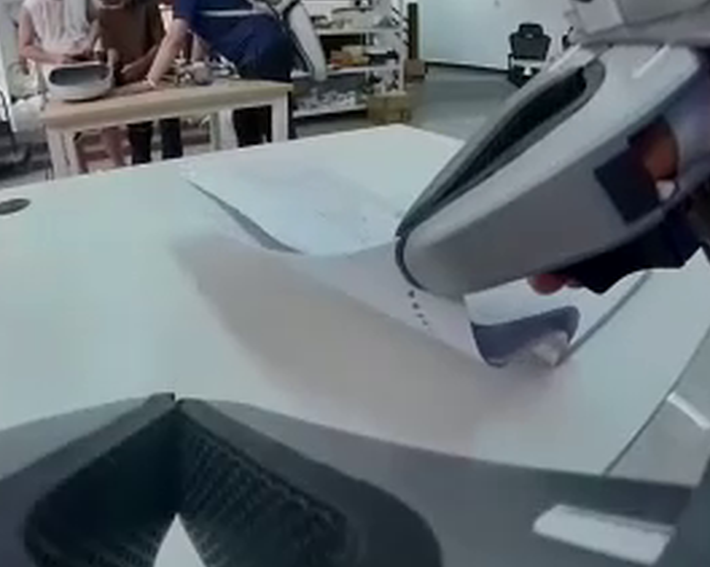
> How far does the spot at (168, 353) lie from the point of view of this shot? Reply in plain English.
From the look of it, the spot at (168, 353) is 8.7 inches from the camera.
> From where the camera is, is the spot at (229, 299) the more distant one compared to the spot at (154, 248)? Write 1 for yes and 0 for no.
0
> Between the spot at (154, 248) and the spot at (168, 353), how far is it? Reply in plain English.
The distance from the spot at (168, 353) to the spot at (154, 248) is 5.5 inches.
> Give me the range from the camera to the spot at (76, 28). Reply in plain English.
Relative to the camera, the spot at (76, 28) sits at a depth of 62.4 inches.
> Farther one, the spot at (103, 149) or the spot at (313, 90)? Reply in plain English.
Between the spot at (313, 90) and the spot at (103, 149), the one that lies farther from the camera is the spot at (313, 90).
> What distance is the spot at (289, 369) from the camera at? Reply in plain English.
The picture puts the spot at (289, 369) at a depth of 9.0 inches.
